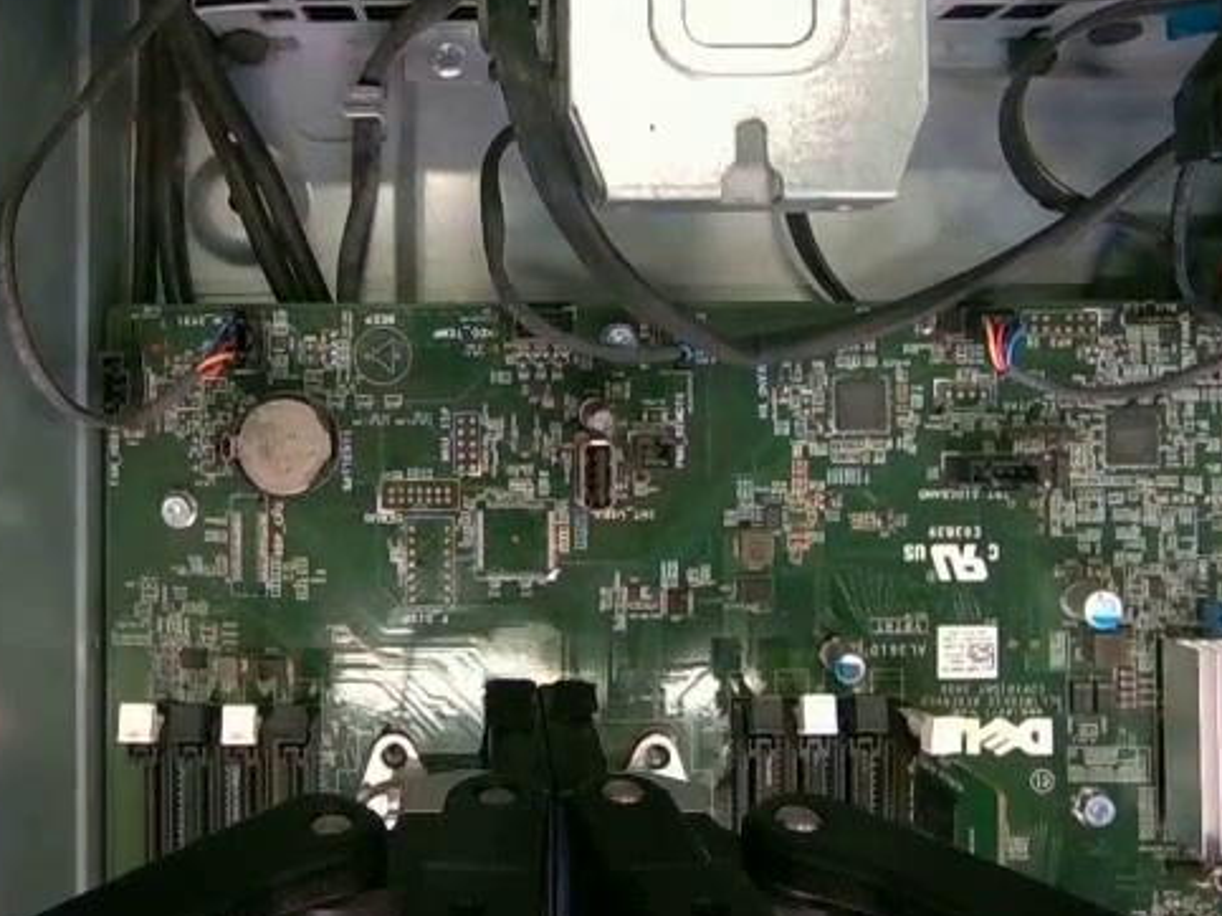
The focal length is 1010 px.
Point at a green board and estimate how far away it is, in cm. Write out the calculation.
Pixel: (889, 507)
Edge pixels: (103, 573), (1208, 629)
Apparent span = √((1208 − 103)² + (629 − 573)²) = 1106 px
Actual span ≈ 23.6 cm
Depth = focal length × actual span / apparent span = 1010 × 23.6 / 1106 = 21.6 cm
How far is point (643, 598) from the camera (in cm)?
21.3
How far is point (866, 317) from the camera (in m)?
0.207
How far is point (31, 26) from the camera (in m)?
0.187
